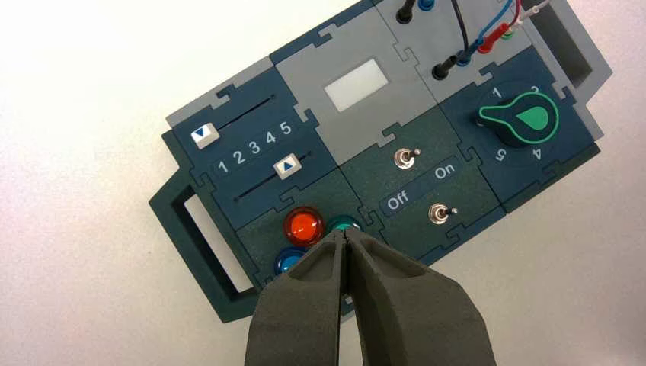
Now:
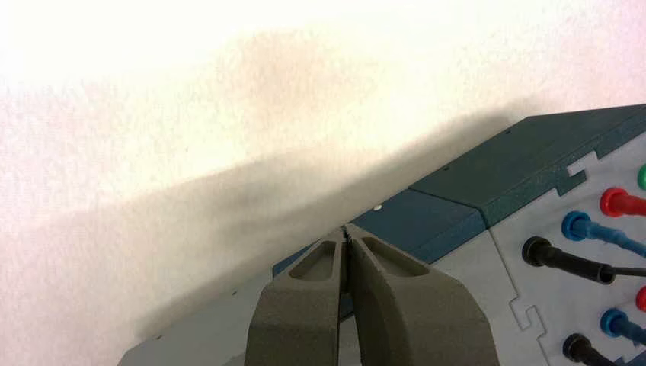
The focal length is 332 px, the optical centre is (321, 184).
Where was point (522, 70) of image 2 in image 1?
out of view
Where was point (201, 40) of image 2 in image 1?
out of view
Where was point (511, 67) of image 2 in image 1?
out of view
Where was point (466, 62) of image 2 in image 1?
out of view
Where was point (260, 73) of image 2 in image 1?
out of view
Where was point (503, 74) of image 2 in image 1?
out of view
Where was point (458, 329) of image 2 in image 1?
on the gripper
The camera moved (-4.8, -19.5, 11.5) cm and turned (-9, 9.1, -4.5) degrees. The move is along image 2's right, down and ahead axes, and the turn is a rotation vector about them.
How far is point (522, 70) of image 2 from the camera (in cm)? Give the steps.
Match in image 1: out of view, so can't triangulate
Depth by eye ~ 22.8 cm
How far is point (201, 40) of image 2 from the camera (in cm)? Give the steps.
Match in image 1: out of view, so can't triangulate
Depth by eye ~ 18.9 cm
